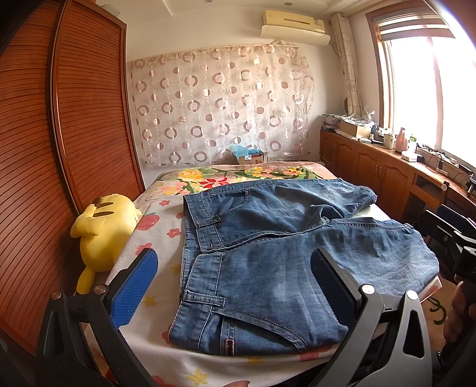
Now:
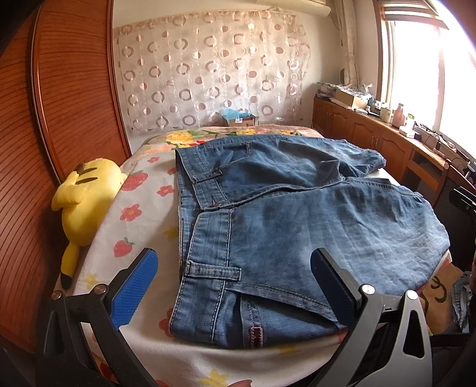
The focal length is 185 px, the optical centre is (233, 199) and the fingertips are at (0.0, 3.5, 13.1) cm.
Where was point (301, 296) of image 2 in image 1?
[269, 321]
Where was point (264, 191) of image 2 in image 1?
[251, 238]
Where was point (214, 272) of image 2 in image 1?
[205, 299]
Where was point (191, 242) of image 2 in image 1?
[189, 277]
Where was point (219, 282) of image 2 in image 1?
[207, 307]
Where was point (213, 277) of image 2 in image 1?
[203, 303]
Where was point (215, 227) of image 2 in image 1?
[208, 266]
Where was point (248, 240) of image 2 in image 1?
[234, 277]
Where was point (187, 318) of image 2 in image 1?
[182, 330]
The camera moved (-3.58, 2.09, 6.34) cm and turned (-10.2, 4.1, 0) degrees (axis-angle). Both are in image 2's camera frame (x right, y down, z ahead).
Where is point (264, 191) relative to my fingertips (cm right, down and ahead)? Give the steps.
Match in image 1: (251, 238)
Lens distortion: small
Without the rotation = (251, 238) rotated by (10.2, -4.1, 0) degrees = (237, 204)
Parallax in x = 237 − 264 = -27 px
Pixels from centre = 237 − 233 = 4 px
Depth = (focal length × move right − pixels from centre × move ahead) / parallax = (185 × (-3.58) − 4 × 6.34) / (-27) = (-662.3 − 25.36) / (-27) = -687.66 / (-27) = 25.5 cm
Right of the camera = (x − centre x) × depth / focal length = (264 − 233) × 25.5 / 185 = 4.3 cm
Down from the camera = (y − centre y) × depth / focal length = (191 − 199) × 25.5 / 185 = -1.1 cm
Offset = (right, down, depth) − fingertips = (4.3, -1.1, 25.5) − (0.0, 3.5, 13.1) = (4.3, -4.6, 12.4) cm
Would closing now pinch that exact spot? no
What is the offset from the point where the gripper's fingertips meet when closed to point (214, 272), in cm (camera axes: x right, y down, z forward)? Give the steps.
Match in image 1: (205, 299)
Lens distortion: too large to triangulate
Depth by eye ≈ 17.2 cm
Right of the camera ≈ -1.9 cm
Down from the camera ≈ 7.2 cm
Offset = (right, down, depth) − fingertips = (-1.9, 7.2, 17.2) − (0.0, 3.5, 13.1) = (-1.9, 3.7, 4.1) cm
Would closing now pinch that exact spot? no
